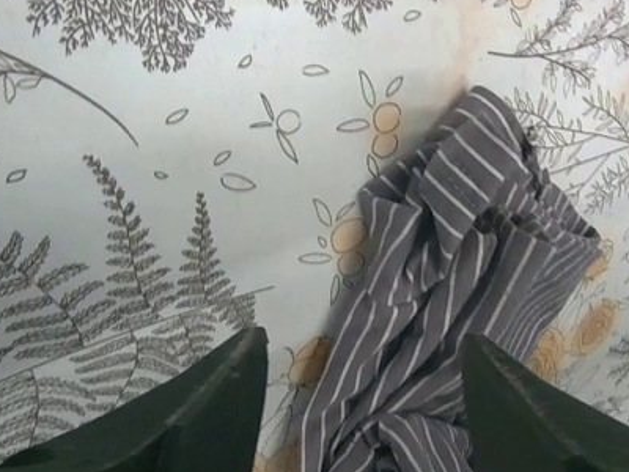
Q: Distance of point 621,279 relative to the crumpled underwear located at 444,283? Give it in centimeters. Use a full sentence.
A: The straight-line distance between the crumpled underwear located at 444,283 and point 621,279 is 13.2 cm.
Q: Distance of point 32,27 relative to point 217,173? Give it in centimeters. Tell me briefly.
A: The straight-line distance between point 217,173 and point 32,27 is 5.1 cm.
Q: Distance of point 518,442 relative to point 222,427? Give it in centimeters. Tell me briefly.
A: The straight-line distance between point 222,427 and point 518,442 is 5.1 cm.
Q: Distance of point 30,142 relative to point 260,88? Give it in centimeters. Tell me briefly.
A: The straight-line distance between point 260,88 and point 30,142 is 5.4 cm.
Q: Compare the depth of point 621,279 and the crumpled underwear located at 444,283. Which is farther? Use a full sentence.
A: Comparing point 621,279 with the crumpled underwear located at 444,283, the object at greater depth is point 621,279.
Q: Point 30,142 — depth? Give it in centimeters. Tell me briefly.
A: Point 30,142 is at a depth of 13.9 cm.
